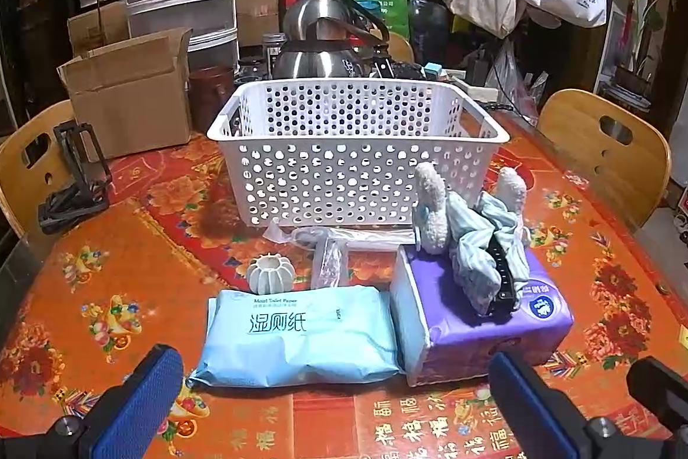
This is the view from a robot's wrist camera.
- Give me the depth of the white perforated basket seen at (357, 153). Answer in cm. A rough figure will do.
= 32
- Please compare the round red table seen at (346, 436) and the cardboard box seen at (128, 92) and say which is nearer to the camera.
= round red table
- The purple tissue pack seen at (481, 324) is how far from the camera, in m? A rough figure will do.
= 0.22
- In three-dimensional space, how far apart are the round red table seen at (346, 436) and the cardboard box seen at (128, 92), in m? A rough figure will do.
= 0.58
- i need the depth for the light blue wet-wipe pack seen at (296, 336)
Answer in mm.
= 251
